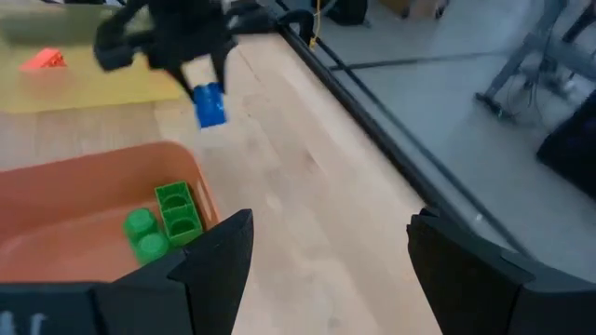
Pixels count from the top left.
How much does the blue block at pixel (209, 111) measure along its longest side? Tell me briefly. I'd say 2.0 inches.
Which is the more faraway one, the orange block at pixel (48, 59) or the orange tray at pixel (69, 199)? Tell me briefly. That's the orange block.
Does the blue block at pixel (209, 111) fit in 0.5 inches of space side to side? Nope.
